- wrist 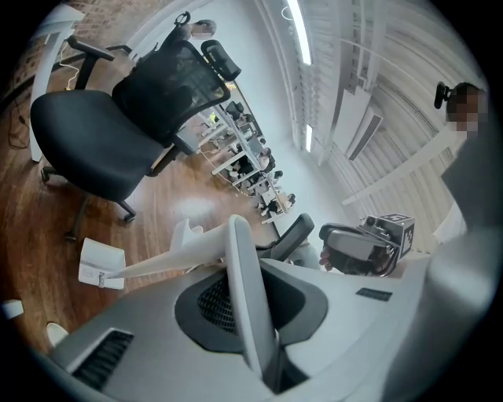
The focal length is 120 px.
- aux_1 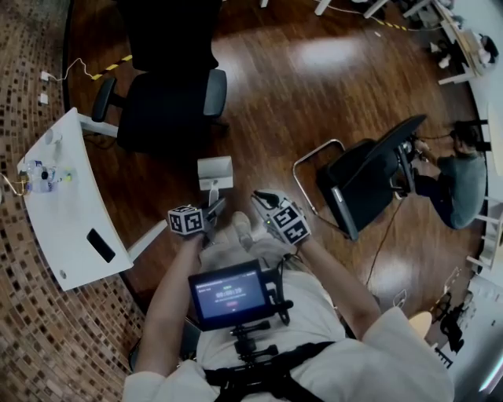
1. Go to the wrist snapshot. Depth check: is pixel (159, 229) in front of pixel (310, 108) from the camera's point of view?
Yep.
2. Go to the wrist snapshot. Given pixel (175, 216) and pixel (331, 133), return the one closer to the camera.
Pixel (175, 216).
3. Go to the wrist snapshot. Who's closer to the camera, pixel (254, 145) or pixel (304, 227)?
Pixel (304, 227).
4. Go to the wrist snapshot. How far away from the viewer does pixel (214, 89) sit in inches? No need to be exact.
23 inches.
